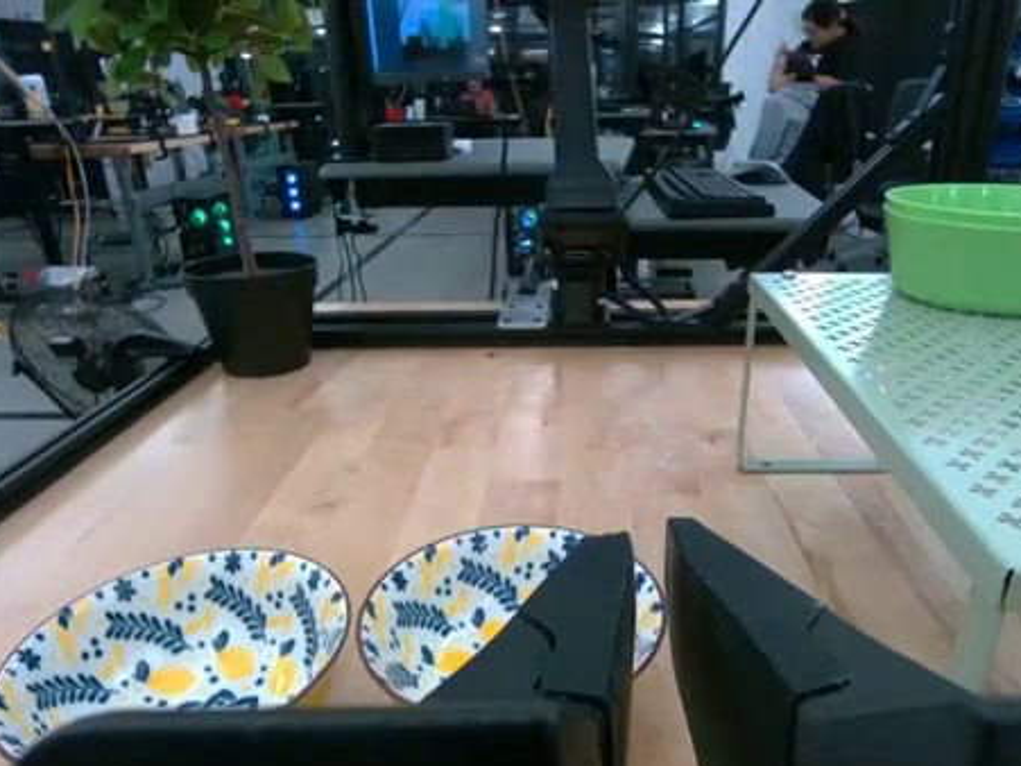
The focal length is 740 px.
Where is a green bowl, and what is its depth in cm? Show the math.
Pixel: (985, 270)
Endpoints: (1004, 313), (1008, 229)
Size in pixels = √((1008 − 1004)² + (313 − 229)²) = 84 px
Real size ≈ 4.2 cm
Depth = focal length × real size ÷ size in pixels = 740 × 4.2 ÷ 84 = 37.0 cm
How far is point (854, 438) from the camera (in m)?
0.56
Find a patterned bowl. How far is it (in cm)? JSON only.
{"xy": [207, 633], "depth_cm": 32.0}
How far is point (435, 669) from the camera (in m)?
0.31
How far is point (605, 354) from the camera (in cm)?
74.7
